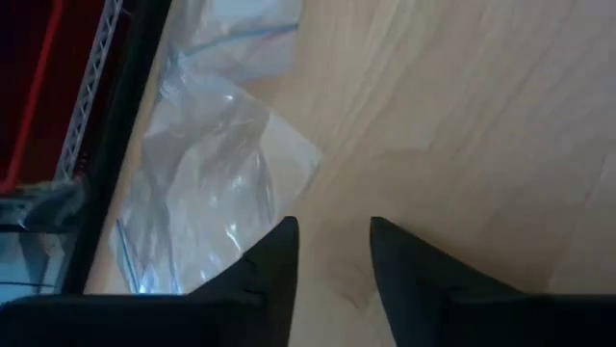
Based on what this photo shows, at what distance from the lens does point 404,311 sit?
78 mm

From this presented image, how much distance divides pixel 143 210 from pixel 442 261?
21.8cm

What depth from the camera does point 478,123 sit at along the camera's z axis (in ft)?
0.31

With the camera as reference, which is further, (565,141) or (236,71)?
(236,71)

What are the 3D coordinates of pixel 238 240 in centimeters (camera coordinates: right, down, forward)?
(-3.6, 3.2, 15.5)

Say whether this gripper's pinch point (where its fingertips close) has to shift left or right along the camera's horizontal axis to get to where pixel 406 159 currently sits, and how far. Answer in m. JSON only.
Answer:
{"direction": "right", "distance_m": 0.023}

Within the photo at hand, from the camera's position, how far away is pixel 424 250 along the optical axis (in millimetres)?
79

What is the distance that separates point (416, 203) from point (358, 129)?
3.6 cm

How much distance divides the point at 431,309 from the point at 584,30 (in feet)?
0.27

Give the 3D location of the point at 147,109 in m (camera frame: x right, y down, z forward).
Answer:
(-0.132, -0.055, 0.253)

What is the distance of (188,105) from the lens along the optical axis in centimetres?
20.6

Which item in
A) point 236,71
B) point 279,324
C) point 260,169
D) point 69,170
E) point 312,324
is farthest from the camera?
point 69,170

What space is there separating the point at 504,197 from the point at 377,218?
1.48 inches

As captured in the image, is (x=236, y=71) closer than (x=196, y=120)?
Yes

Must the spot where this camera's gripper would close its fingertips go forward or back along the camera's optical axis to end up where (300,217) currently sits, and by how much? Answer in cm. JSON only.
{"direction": "forward", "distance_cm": 2.2}

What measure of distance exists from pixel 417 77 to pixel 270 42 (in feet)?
0.27

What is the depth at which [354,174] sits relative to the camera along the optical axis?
0.388 ft

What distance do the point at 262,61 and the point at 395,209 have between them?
0.10 meters

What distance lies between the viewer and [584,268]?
74 millimetres

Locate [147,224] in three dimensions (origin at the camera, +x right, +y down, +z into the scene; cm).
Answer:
(-11.5, 3.4, 22.0)

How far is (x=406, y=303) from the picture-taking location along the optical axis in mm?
78

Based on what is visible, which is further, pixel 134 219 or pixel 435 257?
pixel 134 219

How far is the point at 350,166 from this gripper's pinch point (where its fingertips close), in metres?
0.03

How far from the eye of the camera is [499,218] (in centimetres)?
8.6

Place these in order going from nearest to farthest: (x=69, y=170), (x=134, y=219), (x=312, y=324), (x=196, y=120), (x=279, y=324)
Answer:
(x=279, y=324)
(x=312, y=324)
(x=196, y=120)
(x=134, y=219)
(x=69, y=170)

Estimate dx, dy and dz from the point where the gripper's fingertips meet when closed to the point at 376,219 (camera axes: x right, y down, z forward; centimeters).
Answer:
(1.2, -0.5, -0.5)

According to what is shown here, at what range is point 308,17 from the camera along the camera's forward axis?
0.479 feet
